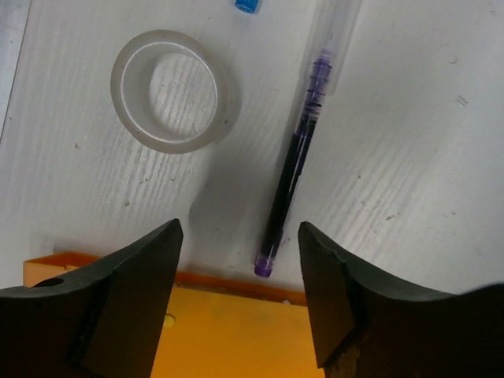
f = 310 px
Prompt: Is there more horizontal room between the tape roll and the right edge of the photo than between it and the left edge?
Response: yes

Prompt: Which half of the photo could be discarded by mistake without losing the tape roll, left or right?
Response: right

